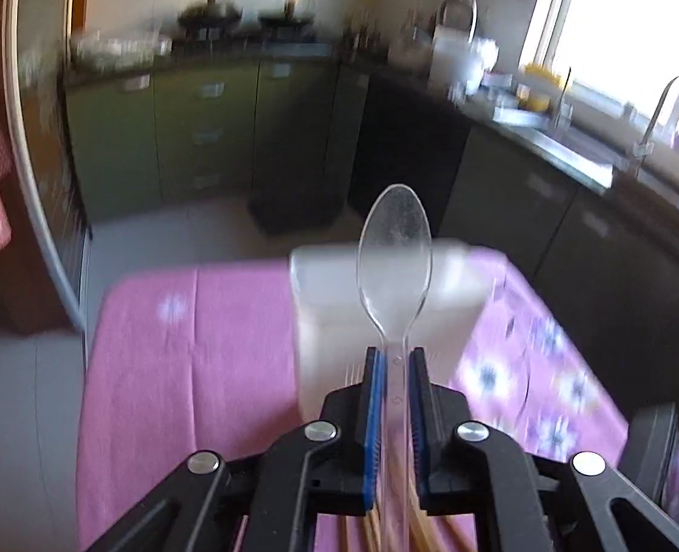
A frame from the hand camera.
[request] Assess if point (161, 317) is at a larger distance from the camera than the white utensil holder at (331, 307). True or false?
[reply] True.
[request] Please tell me the depth of point (150, 223) as seen from the camera.
[reply] 66.6 in.
[request] Can you tell how far point (592, 383) is from the camera?
[reply] 15.0 in.
[request] please estimate depth for point (655, 80)
[reply] 35.3 in.
